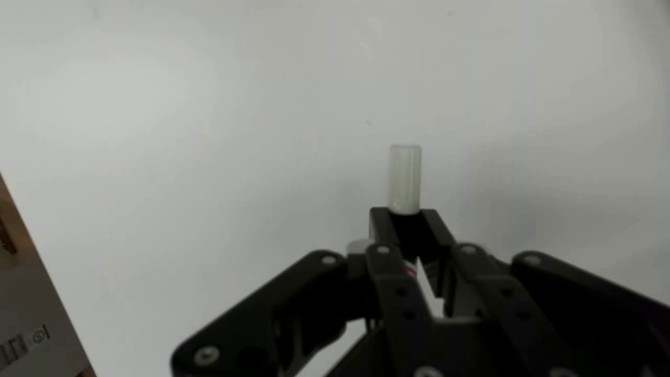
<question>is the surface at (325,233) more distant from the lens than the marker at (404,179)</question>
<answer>Yes</answer>
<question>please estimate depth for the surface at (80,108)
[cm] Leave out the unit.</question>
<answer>28.1</answer>
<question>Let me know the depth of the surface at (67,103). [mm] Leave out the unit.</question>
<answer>282</answer>
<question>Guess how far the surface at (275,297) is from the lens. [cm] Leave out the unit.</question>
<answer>10.2</answer>
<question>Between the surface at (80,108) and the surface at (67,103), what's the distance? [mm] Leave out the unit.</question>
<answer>10</answer>
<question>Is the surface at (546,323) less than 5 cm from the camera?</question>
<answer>No</answer>
